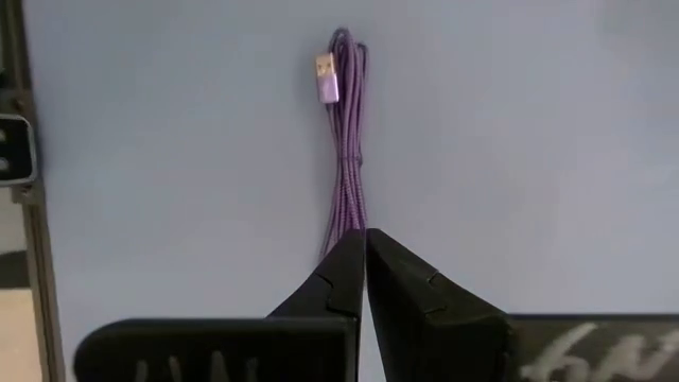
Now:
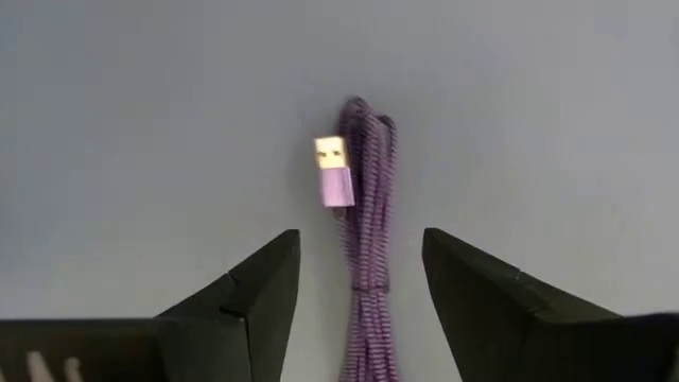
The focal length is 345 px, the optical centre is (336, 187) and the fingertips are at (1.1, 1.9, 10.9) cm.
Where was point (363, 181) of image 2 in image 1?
[345, 88]
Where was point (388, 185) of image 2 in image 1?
[362, 91]
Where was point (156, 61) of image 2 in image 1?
out of view
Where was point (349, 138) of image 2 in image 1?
[337, 57]
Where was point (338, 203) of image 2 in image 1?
[329, 100]
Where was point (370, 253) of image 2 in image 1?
[349, 136]
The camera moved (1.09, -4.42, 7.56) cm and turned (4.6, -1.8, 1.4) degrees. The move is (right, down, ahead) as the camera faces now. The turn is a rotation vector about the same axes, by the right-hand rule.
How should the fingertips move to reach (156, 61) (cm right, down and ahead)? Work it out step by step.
Match in image 1: out of view, so can't triangulate
Estimated depth ≈ 14.8 cm
Right of the camera = (x − centre x) × depth ÷ focal length = (156 − 336) × 14.8 ÷ 345 = -7.7 cm
Down from the camera = (y − centre y) × depth ÷ focal length = (61 − 187) × 14.8 ÷ 345 = -5.4 cm
Offset = (right, down, depth) − fingertips = (-7.7, -5.4, 14.8) − (1.1, 1.9, 10.9) = (-8.8, -7.3, 3.9) cm
Is that point where the fingertips would close? no
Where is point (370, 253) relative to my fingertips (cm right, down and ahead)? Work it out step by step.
Match in image 1: (349, 136)
Lens distortion: small
Without the rotation = (349, 136) rotated by (-4.6, 1.8, -1.4) degrees = (359, 164)
Shift in y = 164 − 253 = -89 px
Pixels from centre = 164 − 187 = -23 px
Depth = (focal length × move down − pixels from centre × move ahead) ÷ shift = (345 × (-4.42) − (-23) × 7.56) ÷ (-89) = (-1524.9 − (-173.88)) ÷ (-89) = -1351.02 ÷ (-89) = 15.2 cm
Right of the camera = (x − centre x) × depth ÷ focal length = (370 − 336) × 15.2 ÷ 345 = 1.5 cm
Down from the camera = (y − centre y) × depth ÷ focal length = (253 − 187) × 15.2 ÷ 345 = 2.9 cm
Offset = (right, down, depth) − fingertips = (1.5, 2.9, 15.2) − (1.1, 1.9, 10.9) = (0.4, 1.0, 4.3) cm
Is that point where the fingertips would close? no
